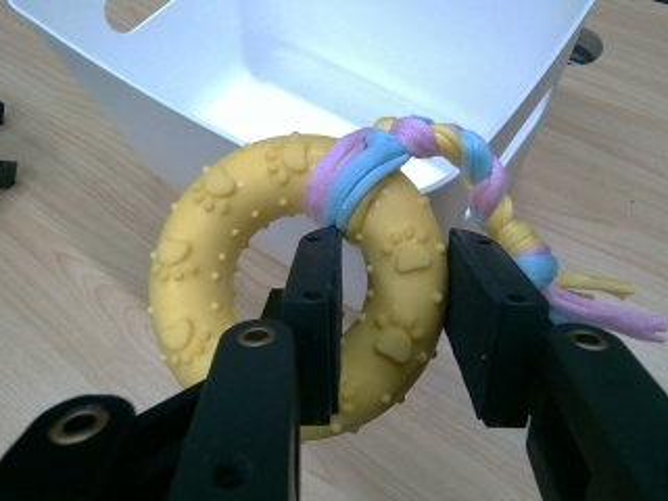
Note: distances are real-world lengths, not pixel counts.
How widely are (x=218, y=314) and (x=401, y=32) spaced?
28.4 cm

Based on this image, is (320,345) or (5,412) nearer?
(320,345)

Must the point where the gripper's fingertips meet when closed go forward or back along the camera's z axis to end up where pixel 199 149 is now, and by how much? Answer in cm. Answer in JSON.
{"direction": "forward", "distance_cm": 9.1}

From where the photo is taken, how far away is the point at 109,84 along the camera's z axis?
0.683ft

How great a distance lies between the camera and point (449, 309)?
9.6cm

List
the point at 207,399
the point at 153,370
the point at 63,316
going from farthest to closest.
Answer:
the point at 63,316
the point at 153,370
the point at 207,399

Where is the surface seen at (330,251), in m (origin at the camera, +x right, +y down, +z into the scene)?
(0.000, 0.000, 0.090)

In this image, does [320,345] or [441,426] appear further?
[441,426]

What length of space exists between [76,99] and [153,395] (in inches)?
11.21

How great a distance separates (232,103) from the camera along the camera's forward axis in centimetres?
37.8

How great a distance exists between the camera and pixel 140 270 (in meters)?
0.321

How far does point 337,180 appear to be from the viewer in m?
0.099

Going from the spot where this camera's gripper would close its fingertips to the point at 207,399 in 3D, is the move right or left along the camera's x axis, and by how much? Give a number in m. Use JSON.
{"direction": "left", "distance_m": 0.031}

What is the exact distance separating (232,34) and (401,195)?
0.323 meters

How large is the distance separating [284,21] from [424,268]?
343 millimetres

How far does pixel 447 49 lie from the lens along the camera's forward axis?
0.300 metres

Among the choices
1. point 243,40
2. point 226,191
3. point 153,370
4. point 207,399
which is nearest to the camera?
point 207,399

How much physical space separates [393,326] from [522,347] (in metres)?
0.028

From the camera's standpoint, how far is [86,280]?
12.73 inches

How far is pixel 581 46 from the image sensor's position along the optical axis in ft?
1.200

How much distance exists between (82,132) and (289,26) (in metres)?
0.195

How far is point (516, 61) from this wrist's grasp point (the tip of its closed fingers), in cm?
21.9

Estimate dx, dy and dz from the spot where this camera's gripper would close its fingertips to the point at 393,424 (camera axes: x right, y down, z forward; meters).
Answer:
(0.019, 0.091, 0.141)

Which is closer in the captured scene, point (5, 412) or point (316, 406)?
point (316, 406)

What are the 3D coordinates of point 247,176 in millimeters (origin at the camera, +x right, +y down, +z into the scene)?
(-19, -17, 104)

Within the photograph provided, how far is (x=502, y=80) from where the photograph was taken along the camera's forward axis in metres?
0.285

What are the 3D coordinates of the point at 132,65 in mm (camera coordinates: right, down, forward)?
(-136, -125, 314)
